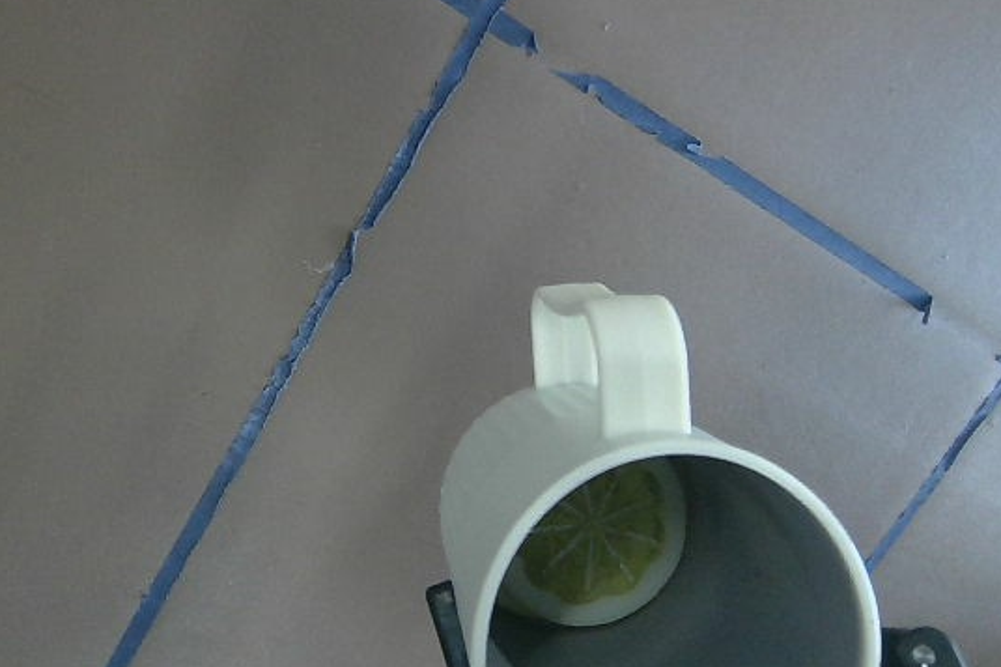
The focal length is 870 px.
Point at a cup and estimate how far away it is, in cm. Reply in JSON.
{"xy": [719, 660], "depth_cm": 20.5}
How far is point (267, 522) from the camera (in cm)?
42.4
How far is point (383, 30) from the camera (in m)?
0.358
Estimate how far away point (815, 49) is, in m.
0.410
